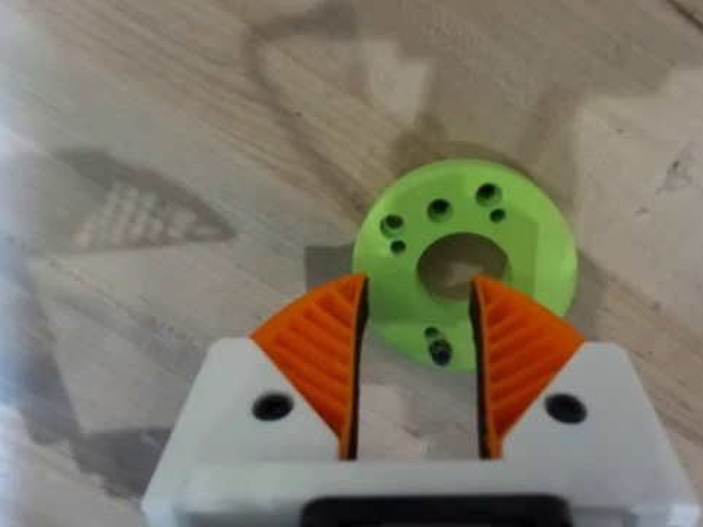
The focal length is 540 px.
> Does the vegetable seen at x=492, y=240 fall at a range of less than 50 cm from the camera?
Yes.
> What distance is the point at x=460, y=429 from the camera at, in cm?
25.0 cm.
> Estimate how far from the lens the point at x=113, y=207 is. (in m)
0.229 m.
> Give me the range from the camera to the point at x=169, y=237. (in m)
0.231 m.
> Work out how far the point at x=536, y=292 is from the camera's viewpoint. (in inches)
8.1 in.
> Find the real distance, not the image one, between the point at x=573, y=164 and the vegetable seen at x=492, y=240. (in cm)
4.2 cm.
